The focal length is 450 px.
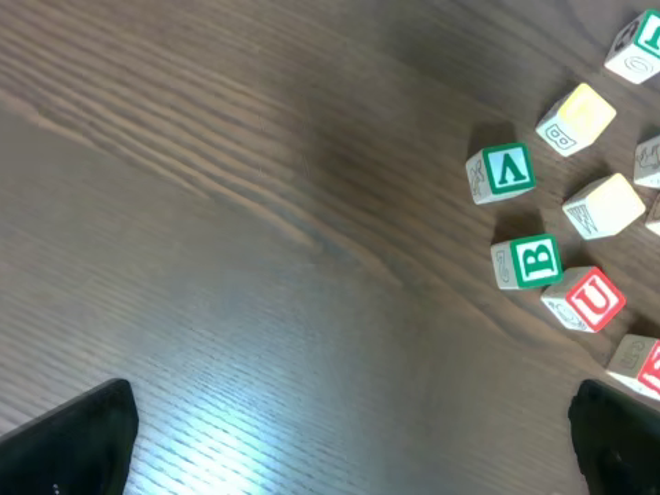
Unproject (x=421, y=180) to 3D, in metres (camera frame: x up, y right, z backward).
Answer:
(0.045, 0.062, -0.300)

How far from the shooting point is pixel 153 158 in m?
0.295

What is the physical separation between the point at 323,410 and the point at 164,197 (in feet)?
0.560

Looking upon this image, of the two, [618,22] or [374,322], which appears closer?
[374,322]

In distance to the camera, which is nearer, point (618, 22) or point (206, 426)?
point (206, 426)

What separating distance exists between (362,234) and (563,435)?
18.9cm

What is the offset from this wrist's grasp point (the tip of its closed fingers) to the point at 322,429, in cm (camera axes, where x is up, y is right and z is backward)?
(-8.2, -0.8, -18.8)

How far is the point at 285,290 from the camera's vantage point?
29.0 cm

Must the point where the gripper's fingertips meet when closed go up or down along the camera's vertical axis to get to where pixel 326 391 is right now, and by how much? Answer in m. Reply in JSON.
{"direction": "down", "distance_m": 0.058}

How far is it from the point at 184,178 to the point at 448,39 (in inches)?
8.09

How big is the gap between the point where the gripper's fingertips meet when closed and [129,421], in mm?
46

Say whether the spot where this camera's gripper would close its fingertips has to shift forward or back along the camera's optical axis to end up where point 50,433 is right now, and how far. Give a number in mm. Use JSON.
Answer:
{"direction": "back", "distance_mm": 23}

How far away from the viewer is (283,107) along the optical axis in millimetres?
301

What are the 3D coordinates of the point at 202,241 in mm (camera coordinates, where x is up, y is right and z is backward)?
(4, -81, -291)

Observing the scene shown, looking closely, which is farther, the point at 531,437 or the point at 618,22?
the point at 618,22

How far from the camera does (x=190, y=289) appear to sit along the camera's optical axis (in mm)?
288

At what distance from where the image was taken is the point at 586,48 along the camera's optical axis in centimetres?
31.3

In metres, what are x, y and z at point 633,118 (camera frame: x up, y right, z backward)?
(0.093, 0.218, -0.310)

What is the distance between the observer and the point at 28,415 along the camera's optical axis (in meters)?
0.277

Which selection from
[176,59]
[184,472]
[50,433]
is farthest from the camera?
[176,59]

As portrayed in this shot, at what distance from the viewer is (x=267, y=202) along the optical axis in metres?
0.295

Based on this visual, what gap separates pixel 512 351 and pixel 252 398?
0.172 meters

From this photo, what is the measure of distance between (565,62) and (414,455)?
0.958 feet

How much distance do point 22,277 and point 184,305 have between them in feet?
0.333

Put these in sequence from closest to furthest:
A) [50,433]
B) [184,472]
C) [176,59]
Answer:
[50,433], [184,472], [176,59]

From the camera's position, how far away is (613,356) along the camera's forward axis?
0.956ft

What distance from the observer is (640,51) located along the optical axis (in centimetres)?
28.5
